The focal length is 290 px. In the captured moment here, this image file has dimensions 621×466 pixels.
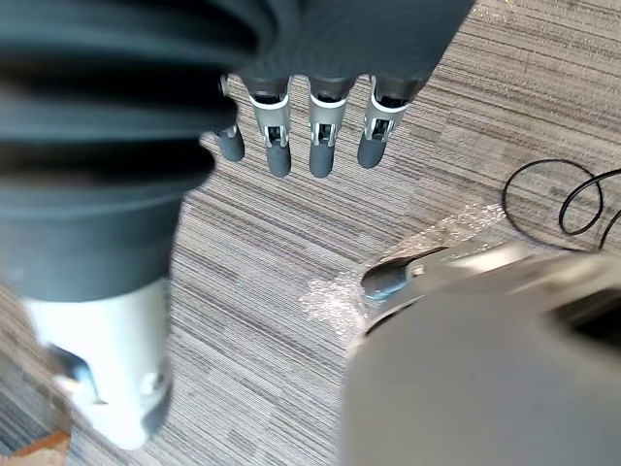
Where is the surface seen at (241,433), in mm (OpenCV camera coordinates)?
(-146, 447, 692)

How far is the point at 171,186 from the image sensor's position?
6.0 cm

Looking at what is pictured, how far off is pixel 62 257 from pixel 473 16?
2.748 ft

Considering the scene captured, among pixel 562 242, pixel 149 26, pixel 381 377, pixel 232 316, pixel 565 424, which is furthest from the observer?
pixel 232 316

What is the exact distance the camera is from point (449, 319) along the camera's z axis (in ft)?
0.563

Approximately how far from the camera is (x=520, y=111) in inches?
22.69

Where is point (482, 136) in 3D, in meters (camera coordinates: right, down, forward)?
(0.364, -0.218, 0.592)

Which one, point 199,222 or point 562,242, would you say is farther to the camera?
point 199,222

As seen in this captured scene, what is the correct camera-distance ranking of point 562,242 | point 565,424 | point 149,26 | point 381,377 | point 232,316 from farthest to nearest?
point 232,316 > point 562,242 > point 381,377 > point 565,424 > point 149,26

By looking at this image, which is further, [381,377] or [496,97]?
[496,97]

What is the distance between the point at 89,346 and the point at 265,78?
83mm

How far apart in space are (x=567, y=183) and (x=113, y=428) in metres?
0.742

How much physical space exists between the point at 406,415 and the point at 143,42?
0.160 m

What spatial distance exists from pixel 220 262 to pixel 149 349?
67.0cm

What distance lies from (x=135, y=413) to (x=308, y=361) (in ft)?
1.996

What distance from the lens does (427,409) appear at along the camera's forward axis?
0.132 m

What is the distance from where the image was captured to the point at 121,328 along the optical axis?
0.079 meters

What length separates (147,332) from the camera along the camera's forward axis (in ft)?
0.280

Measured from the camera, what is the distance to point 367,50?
0.067 metres

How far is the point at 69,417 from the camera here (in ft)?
2.730

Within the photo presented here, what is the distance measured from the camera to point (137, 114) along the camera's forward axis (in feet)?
0.158

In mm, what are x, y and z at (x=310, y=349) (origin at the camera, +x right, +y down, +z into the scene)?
(18, 237, 662)

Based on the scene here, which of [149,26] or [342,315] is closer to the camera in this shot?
[149,26]
